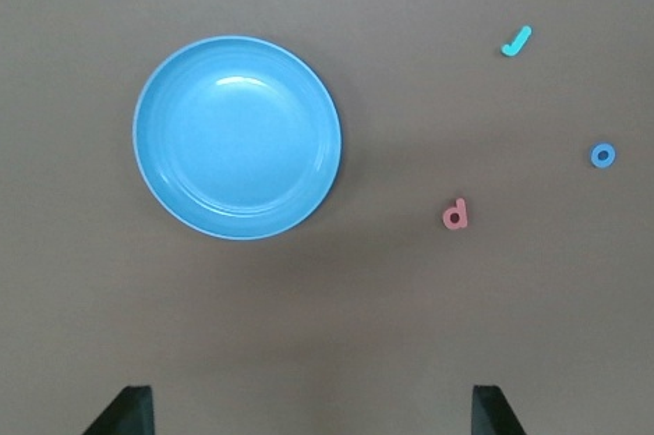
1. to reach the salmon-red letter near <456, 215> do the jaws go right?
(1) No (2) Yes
2
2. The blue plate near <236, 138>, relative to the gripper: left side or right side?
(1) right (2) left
2
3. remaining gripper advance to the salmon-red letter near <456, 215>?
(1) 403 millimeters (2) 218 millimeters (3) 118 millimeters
1
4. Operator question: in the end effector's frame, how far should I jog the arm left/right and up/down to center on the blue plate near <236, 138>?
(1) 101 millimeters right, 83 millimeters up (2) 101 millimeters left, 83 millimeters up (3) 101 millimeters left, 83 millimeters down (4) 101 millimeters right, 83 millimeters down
2
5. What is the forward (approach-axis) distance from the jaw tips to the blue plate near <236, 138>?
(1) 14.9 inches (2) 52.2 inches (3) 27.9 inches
1
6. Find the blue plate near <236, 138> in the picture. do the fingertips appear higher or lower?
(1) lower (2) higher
1
